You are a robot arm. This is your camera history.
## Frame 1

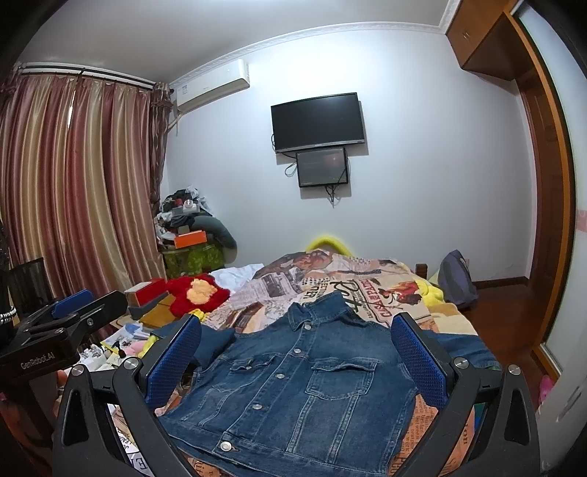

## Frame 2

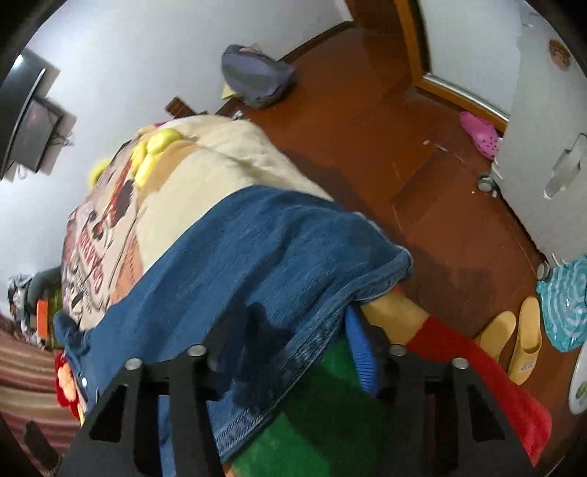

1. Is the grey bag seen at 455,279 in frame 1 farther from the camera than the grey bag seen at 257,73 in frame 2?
Yep.
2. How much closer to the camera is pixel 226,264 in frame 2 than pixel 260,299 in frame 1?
754 mm.
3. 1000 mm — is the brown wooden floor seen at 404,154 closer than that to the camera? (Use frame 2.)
Yep.
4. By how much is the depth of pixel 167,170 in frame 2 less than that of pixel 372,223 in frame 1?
1532 mm.
